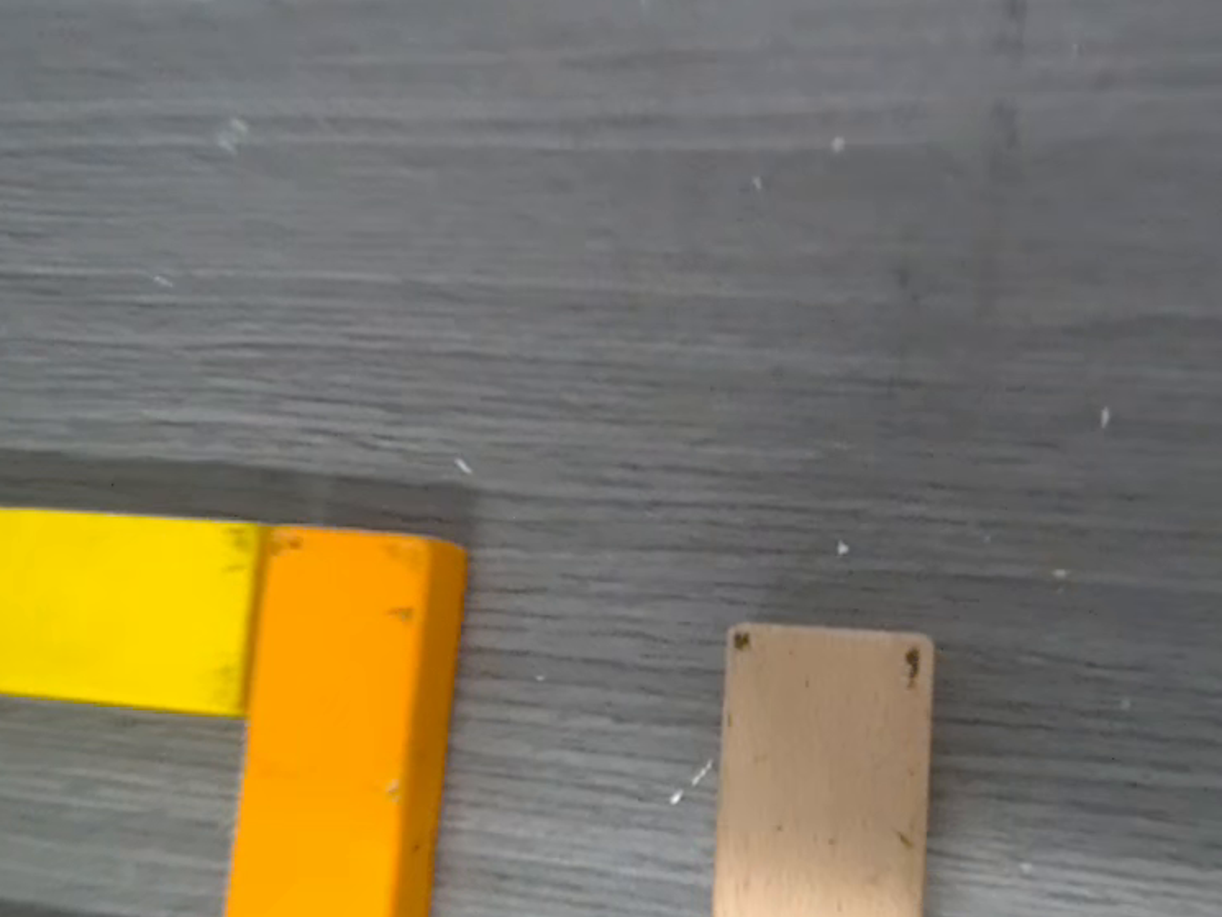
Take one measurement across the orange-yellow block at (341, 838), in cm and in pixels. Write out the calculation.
True size ≈ 3.1 cm
Edge pixels: (236, 827), (433, 849)
Size in the image = √((433 − 236)² + (849 − 827)²) = 198 px
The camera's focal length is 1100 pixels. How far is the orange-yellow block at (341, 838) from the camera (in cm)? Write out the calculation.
Depth = focal length × true size ÷ size in the image = 1100 × 3.1 ÷ 198 = 17.2 cm
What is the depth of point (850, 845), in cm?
15.5
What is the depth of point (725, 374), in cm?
18.1
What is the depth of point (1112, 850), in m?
0.162
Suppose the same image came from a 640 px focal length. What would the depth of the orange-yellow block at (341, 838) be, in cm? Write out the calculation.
Depth = focal length × true size ÷ size in the image = 640 × 3.1 ÷ 198 = 10.0 cm
